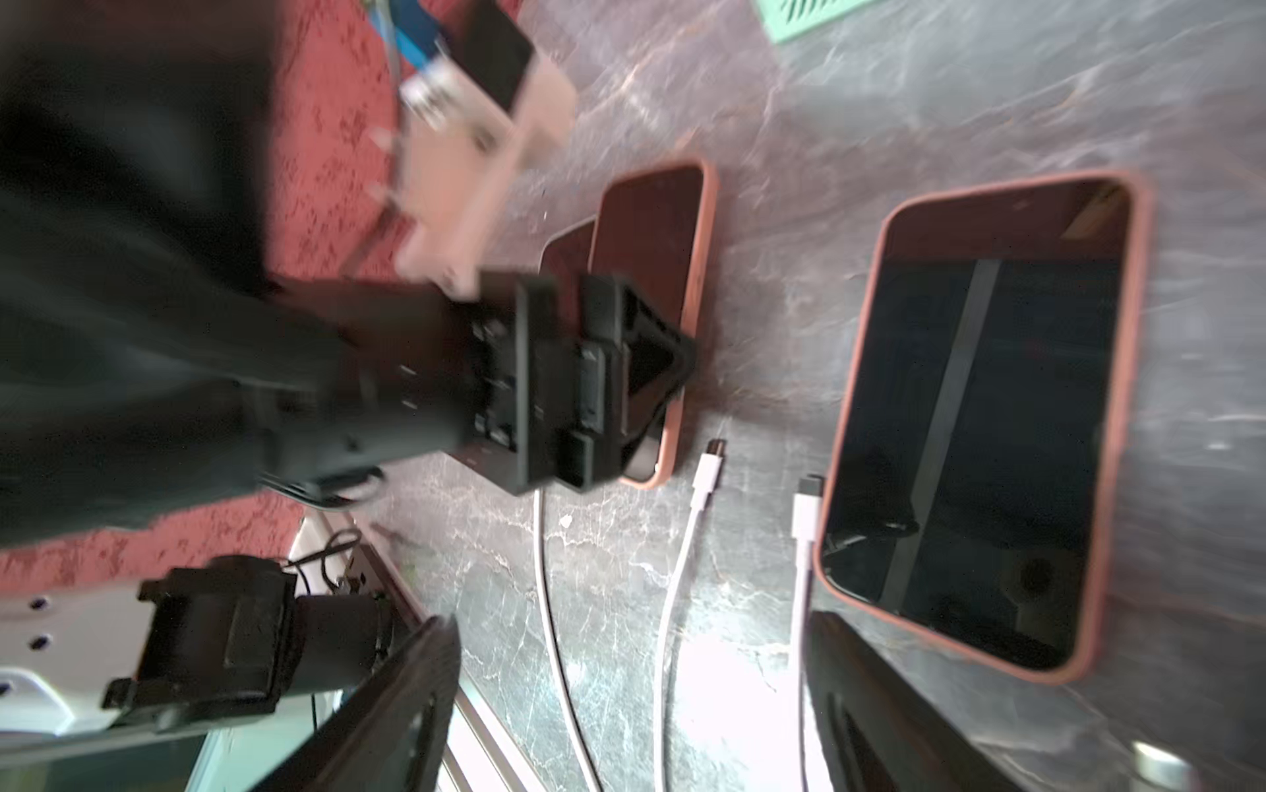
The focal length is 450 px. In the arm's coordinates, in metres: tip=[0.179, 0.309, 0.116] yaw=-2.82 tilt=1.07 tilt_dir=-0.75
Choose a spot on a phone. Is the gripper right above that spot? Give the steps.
Phone: at (986, 397)
Where the gripper would land: (814, 625)
Gap right in the picture ≈ 0.071 m
Gap up in the picture ≈ 0.066 m
Picture right, in the arm's axes = (cos(yaw), sin(yaw)) = (cos(-2.82), sin(-2.82)) = (-0.949, -0.316)
Picture up, in the arm's axes = (-sin(yaw), cos(yaw)) = (0.316, -0.949)
Move = gap right × picture right + gap up × picture up = 0.071 × (-0.949, -0.316) + 0.066 × (0.316, -0.949) = (-0.047, -0.085) m
Goal = tip + move = (0.179, 0.309) + (-0.047, -0.085) = (0.132, 0.224) m
Distance to move = √((-0.047)² + (-0.085)²) = 0.097 m
Lined up (within 0.02 m)? 0.097 ≥ 0.02, so no
